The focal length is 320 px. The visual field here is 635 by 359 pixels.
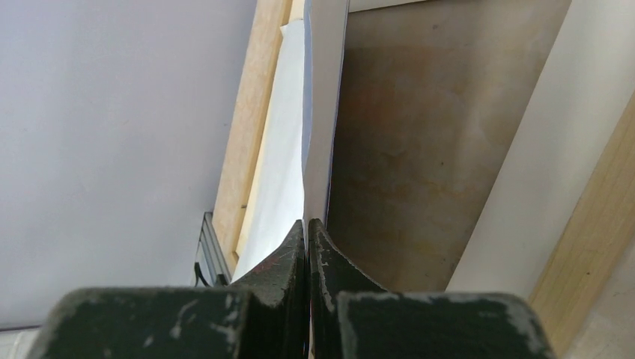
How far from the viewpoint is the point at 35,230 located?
60.9 centimetres

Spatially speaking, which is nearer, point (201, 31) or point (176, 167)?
point (201, 31)

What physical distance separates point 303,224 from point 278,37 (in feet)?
1.296

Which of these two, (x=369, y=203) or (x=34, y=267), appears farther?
(x=34, y=267)

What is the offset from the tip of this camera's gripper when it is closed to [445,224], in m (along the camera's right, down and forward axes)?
(0.080, 0.005, 0.042)

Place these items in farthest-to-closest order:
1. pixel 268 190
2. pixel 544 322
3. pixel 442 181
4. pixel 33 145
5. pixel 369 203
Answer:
pixel 33 145
pixel 268 190
pixel 369 203
pixel 442 181
pixel 544 322

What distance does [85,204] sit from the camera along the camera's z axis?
0.630 m

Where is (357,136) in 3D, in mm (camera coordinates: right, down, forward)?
(34, -39, 276)

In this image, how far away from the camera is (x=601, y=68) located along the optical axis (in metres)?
0.134

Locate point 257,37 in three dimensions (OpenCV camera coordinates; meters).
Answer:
(-0.101, -0.244, 0.544)

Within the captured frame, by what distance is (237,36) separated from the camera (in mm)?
631

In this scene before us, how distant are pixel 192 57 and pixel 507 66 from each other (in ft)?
1.922

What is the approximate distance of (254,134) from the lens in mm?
505

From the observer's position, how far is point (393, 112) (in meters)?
0.240

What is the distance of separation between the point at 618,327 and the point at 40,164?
76.5cm

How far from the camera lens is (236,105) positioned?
0.617 meters

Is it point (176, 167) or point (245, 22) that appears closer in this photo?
point (245, 22)

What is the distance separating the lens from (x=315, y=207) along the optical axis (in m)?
0.151

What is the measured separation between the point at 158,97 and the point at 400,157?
0.548m

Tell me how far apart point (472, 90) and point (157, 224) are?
0.699m

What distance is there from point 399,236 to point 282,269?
0.150 m

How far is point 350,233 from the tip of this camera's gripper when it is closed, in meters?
0.128

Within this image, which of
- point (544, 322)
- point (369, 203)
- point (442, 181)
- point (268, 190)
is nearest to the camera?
point (544, 322)

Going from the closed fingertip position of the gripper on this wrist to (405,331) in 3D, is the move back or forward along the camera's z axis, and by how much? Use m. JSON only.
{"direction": "back", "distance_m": 0.118}

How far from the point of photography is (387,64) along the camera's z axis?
0.252 meters

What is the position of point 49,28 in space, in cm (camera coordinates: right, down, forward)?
(-42.9, -24.5, 51.2)

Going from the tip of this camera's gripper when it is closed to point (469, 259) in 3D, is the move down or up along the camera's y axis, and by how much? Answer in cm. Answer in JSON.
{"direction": "down", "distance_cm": 2.2}
